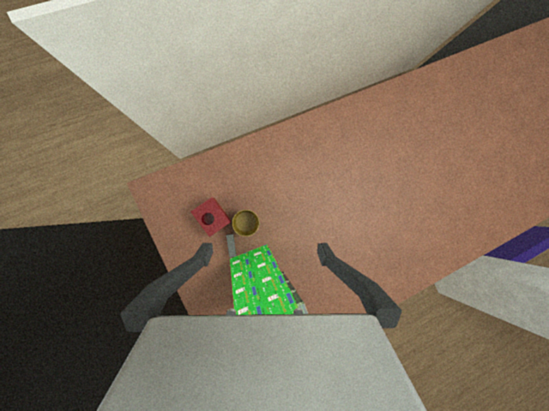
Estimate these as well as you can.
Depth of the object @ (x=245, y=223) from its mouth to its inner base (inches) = 2.1
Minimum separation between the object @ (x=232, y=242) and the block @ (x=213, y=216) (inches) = 0.8
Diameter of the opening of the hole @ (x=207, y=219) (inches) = 1.1
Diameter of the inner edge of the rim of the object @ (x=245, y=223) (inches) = 2.4
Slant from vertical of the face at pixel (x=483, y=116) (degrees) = 90
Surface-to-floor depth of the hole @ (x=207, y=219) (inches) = 1.3
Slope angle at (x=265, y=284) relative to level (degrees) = 73
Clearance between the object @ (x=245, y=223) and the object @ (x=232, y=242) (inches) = 0.5
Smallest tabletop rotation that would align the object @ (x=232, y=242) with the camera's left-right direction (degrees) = 81
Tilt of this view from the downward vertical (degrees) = 8
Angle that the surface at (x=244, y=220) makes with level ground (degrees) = 0
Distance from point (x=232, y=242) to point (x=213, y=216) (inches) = 3.1
